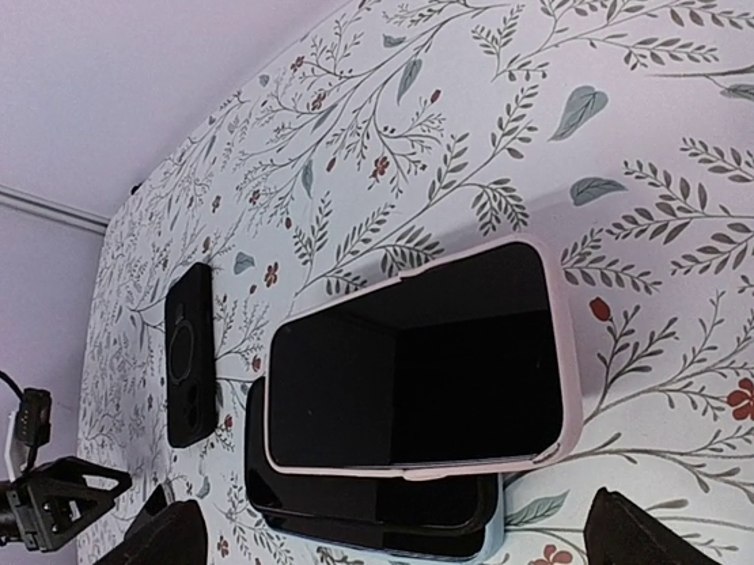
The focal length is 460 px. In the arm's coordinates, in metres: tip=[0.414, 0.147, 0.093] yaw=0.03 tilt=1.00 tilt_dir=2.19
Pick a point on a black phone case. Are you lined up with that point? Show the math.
Black phone case: pixel (192, 417)
Spot straight below the gripper: (548, 489)
Error right in the picture ≈ -0.267 m
Error up in the picture ≈ 0.039 m
Picture right, in the arm's axes = (cos(yaw), sin(yaw)) = (cos(0.03), sin(0.03)) = (1.000, 0.030)
Picture up, in the arm's axes = (-sin(yaw), cos(yaw)) = (-0.030, 1.000)
Move = error right * picture right + error up * picture up = -0.267 * (1.000, 0.030) + 0.039 * (-0.030, 1.000) = (-0.268, 0.031) m
New position = tip + move = (0.414, 0.147) + (-0.268, 0.031) = (0.146, 0.178) m
Distance to move = sqrt((-0.268)^2 + 0.031^2) = 0.270 m
Lined up (within 0.02 m)? 0.270 >= 0.02, so no
